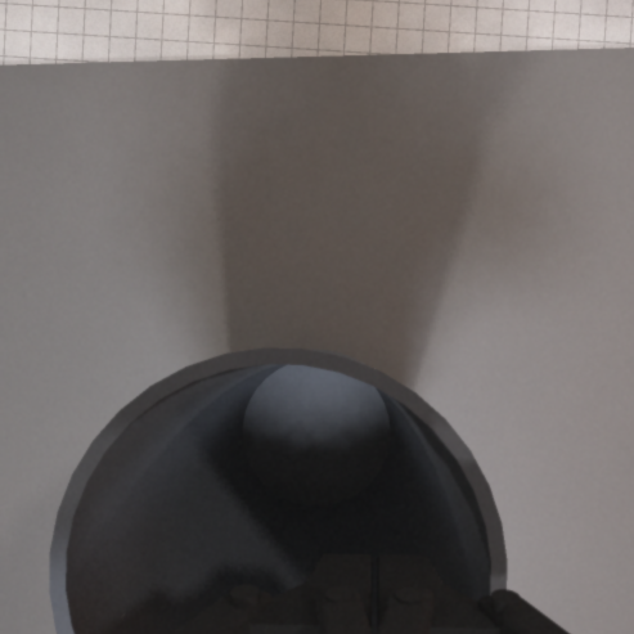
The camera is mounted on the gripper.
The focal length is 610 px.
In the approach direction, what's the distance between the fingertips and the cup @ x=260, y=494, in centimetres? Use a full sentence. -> In the gripper's forward direction, the gap from the tips to the cup @ x=260, y=494 measures 9 cm.
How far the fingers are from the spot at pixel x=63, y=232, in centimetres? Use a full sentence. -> The gap between the jaw tips and the spot at pixel x=63, y=232 is about 17 cm.
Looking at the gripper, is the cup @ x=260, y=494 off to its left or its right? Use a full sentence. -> To grasp the cup @ x=260, y=494, the jaws have to slide left.
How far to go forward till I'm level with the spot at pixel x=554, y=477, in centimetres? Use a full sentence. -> The along-axis distance from the fingertips to the spot at pixel x=554, y=477 works out to 11 cm.
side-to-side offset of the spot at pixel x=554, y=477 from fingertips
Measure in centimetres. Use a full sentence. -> To line the gripper up with the spot at pixel x=554, y=477, it needs to move 7 cm right.
